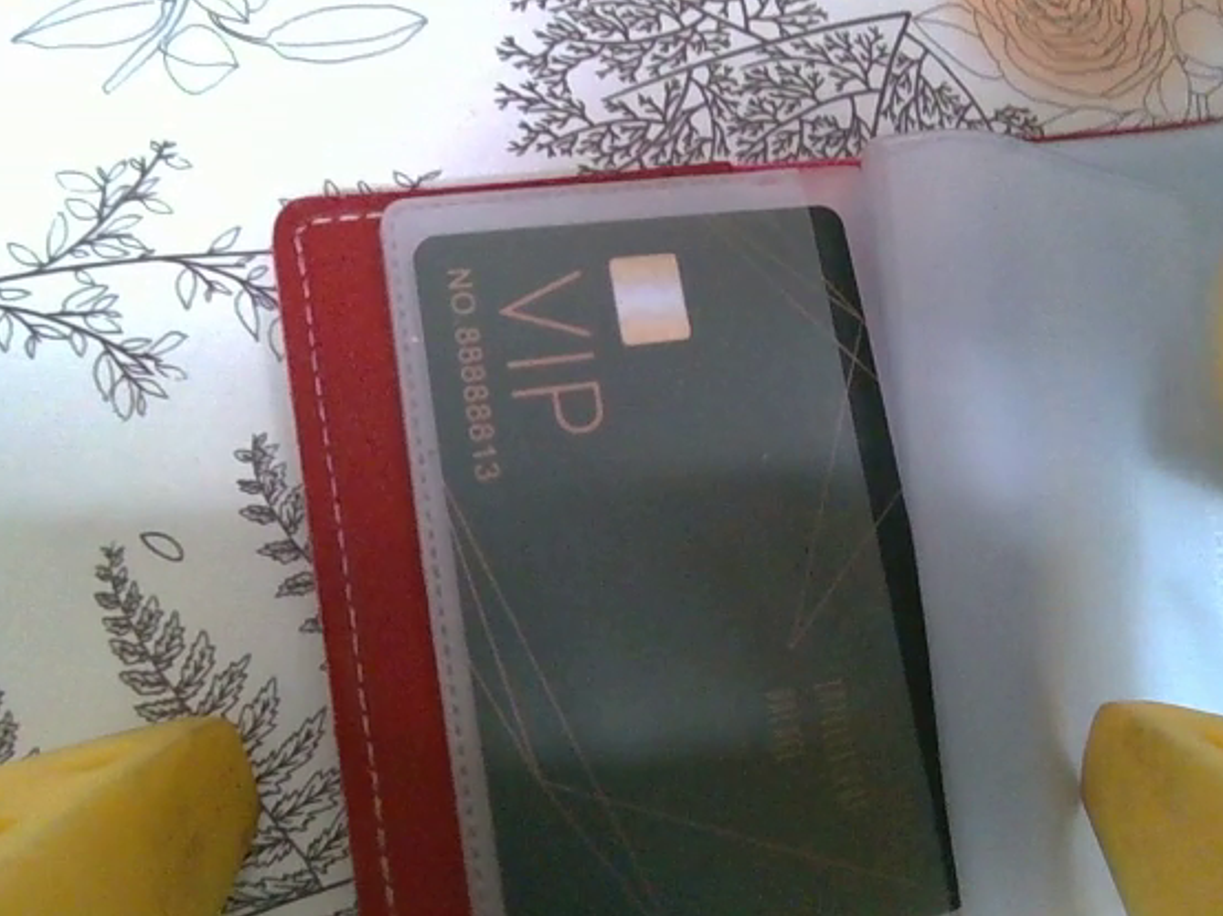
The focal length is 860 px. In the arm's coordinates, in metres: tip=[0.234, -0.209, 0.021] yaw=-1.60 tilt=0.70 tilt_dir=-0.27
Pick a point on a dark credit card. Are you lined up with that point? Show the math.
Dark credit card: pixel (687, 557)
Spot straight below the gripper: (661, 744)
Offset right in the image ≈ 0.003 m
Offset up in the image ≈ 0.021 m
Image right, in the arm's axes = (cos(yaw), sin(yaw)) = (cos(-1.60), sin(-1.60)) = (-0.029, -1.000)
Image up, in the arm's axes = (-sin(yaw), cos(yaw)) = (1.000, -0.029)
Move = offset right · image right + offset up · image up = 0.003 · (-0.029, -1.000) + 0.021 · (1.000, -0.029) = (0.021, -0.004) m
Goal = tip + move = (0.234, -0.209) + (0.021, -0.004) = (0.255, -0.213) m
Distance to move = √(0.021² + (-0.004)²) = 0.021 m
Lined up (within 0.02 m)? 0.021 ≥ 0.02, so no
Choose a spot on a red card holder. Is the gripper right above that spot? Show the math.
Red card holder: pixel (343, 369)
Spot straight below the gripper: (661, 744)
Offset right in the image ≈ -0.036 m
Offset up in the image ≈ 0.042 m
Image right, in the arm's axes = (cos(yaw), sin(yaw)) = (cos(-1.60), sin(-1.60)) = (-0.029, -1.000)
Image up, in the arm's axes = (-sin(yaw), cos(yaw)) = (1.000, -0.029)
Move = offset right · image right + offset up · image up = -0.036 · (-0.029, -1.000) + 0.042 · (1.000, -0.029) = (0.043, 0.035) m
Goal = tip + move = (0.234, -0.209) + (0.043, 0.035) = (0.277, -0.174) m
Distance to move = √(0.043² + 0.035²) = 0.055 m
Lined up (within 0.02 m)? 0.055 ≥ 0.02, so no
